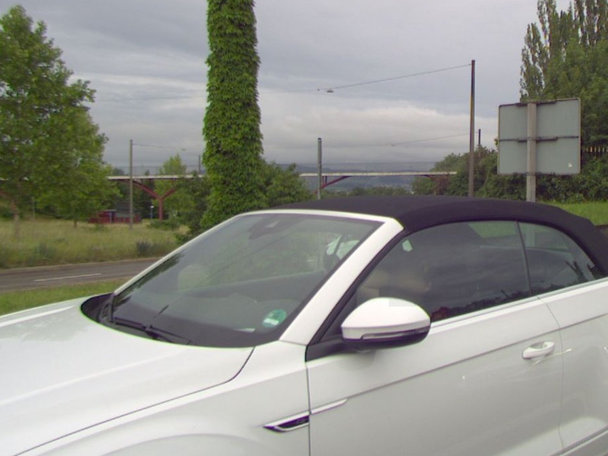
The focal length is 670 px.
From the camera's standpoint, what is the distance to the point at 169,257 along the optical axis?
3405mm

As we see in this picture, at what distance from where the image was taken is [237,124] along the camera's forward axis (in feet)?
47.7

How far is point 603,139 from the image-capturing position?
3424cm

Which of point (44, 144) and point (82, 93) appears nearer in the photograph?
point (82, 93)

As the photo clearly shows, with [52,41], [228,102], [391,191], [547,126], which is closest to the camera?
[391,191]

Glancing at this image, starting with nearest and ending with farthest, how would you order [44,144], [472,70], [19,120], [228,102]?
[228,102], [19,120], [44,144], [472,70]

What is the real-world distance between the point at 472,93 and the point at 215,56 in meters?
29.9

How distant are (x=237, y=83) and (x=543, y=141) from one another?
21.7 ft

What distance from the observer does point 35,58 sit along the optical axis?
1237 inches

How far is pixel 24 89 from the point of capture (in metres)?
31.3

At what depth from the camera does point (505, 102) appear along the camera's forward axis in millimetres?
14204

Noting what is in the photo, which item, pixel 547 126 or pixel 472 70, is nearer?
pixel 547 126

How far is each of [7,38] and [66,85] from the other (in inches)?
134

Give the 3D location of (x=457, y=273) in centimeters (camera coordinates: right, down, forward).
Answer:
(95, 27, 403)

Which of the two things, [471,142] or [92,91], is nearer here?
[92,91]

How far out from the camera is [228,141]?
14.5m

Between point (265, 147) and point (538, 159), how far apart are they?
19.7 feet

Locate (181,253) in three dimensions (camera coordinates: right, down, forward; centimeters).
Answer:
(-57, 11, 336)

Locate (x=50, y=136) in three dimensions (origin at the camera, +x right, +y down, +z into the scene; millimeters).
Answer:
(-10951, -3909, 31360)

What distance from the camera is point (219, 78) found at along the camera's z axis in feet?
47.8

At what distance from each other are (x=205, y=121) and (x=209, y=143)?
0.47 m

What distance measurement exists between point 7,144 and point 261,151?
20.2m

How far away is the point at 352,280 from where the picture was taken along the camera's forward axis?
3948mm
